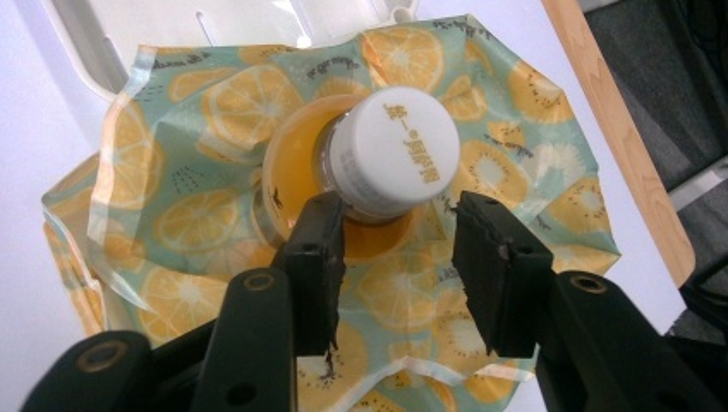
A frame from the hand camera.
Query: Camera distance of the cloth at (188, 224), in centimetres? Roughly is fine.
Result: 21 cm
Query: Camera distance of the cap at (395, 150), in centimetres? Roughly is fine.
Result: 8 cm
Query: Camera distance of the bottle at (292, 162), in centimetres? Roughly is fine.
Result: 12 cm
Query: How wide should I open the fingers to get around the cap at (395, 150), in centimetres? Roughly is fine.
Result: 3 cm
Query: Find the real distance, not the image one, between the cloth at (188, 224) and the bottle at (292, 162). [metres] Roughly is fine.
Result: 0.12 m
